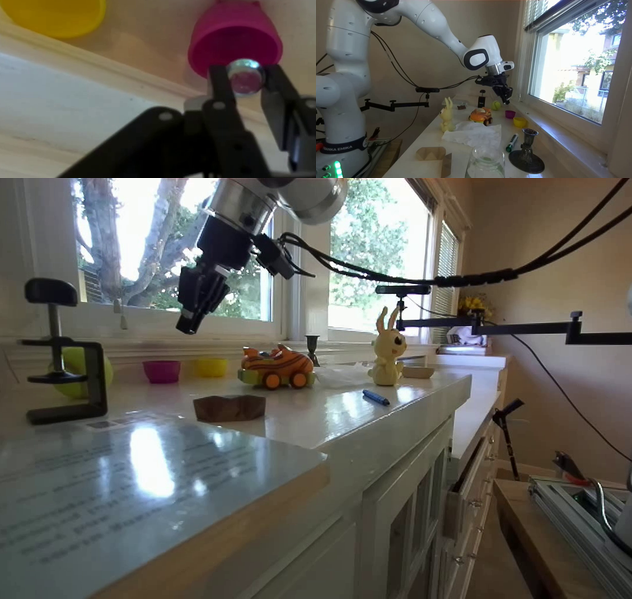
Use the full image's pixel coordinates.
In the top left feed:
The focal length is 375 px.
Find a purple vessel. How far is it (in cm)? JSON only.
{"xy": [236, 14], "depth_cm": 21.9}
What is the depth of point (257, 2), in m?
0.25
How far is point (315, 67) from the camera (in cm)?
29.7
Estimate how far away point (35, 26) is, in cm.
22.0
